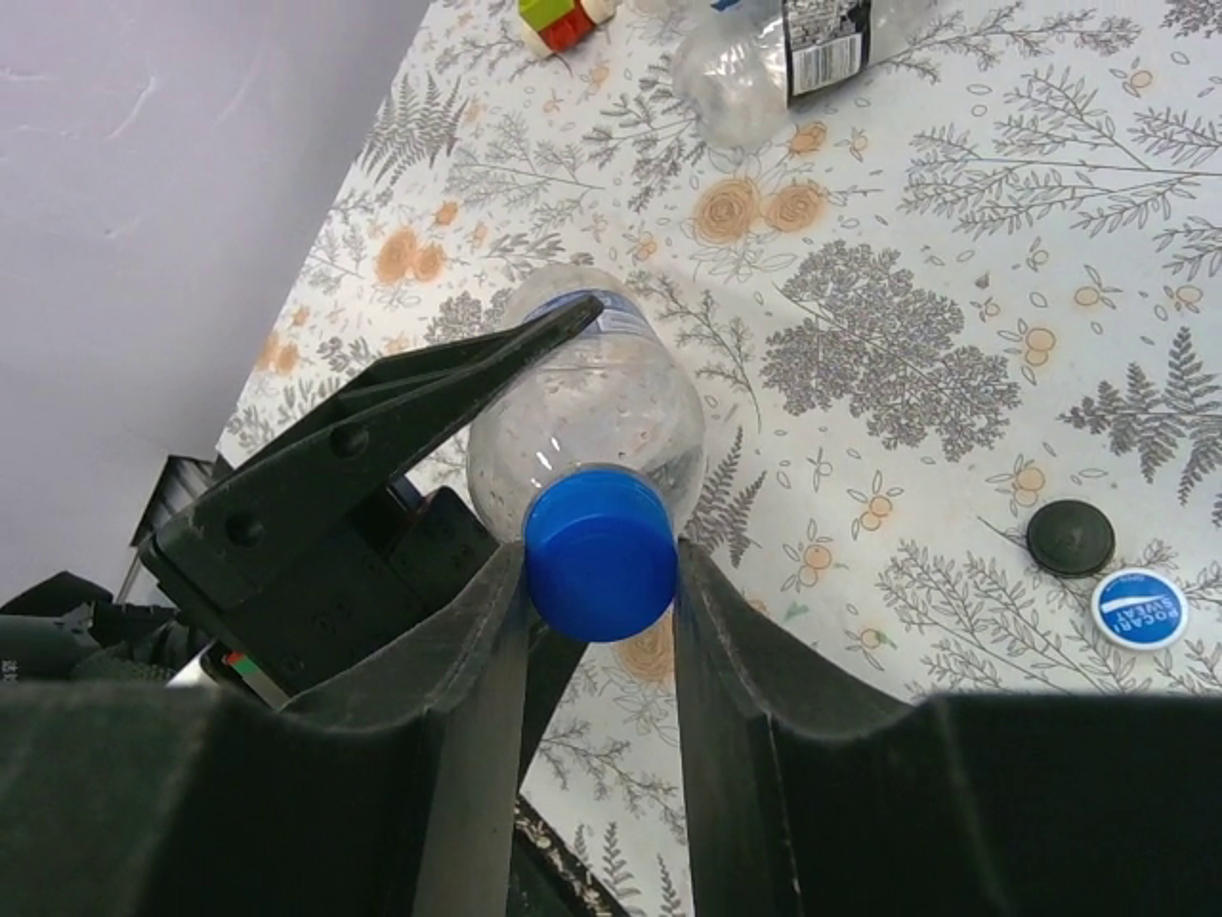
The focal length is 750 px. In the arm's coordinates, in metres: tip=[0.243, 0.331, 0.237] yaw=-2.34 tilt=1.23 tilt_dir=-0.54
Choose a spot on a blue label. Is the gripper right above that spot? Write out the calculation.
Blue label: pixel (1138, 606)
Spot straight below the gripper: (604, 563)
Offset right in the image: about 0.089 m
Offset up in the image: about 0.004 m
Image right, in the arm's axes = (cos(yaw), sin(yaw)) = (cos(-2.34), sin(-2.34)) = (-0.696, -0.718)
Image up, in the arm's axes = (-sin(yaw), cos(yaw)) = (0.718, -0.696)
Move = offset right * image right + offset up * image up = 0.089 * (-0.696, -0.718) + 0.004 * (0.718, -0.696) = (-0.059, -0.067) m
Goal = tip + move = (0.243, 0.331) + (-0.059, -0.067) = (0.184, 0.264) m
Length of the move = sqrt((-0.059)^2 + (-0.067)^2) = 0.089 m
Lined up (within 0.02 m)? 0.089 >= 0.02, so no
